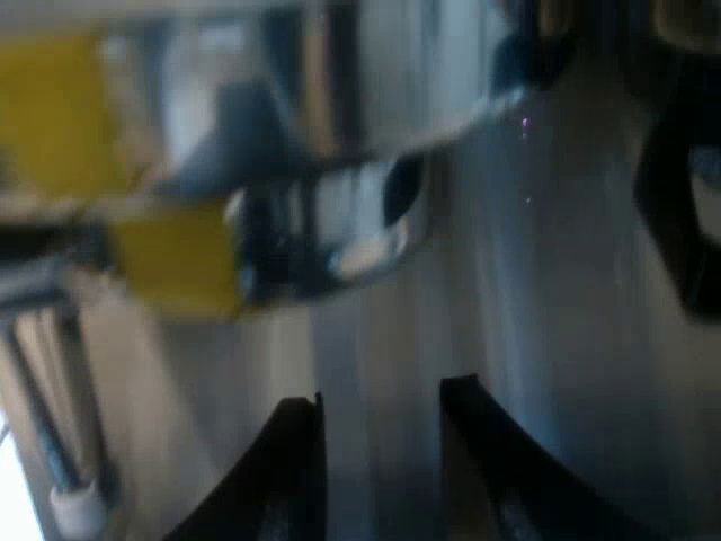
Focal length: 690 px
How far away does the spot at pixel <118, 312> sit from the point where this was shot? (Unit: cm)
The depth is 19 centimeters.

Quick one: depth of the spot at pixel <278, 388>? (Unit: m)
It's roughly 0.19 meters from the lens.

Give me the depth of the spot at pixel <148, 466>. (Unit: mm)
Its depth is about 207 millimeters.

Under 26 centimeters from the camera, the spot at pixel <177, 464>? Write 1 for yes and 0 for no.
1

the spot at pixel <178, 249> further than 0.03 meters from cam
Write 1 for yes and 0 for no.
1

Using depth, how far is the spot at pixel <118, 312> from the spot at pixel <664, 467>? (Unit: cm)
The distance is about 15 centimeters.

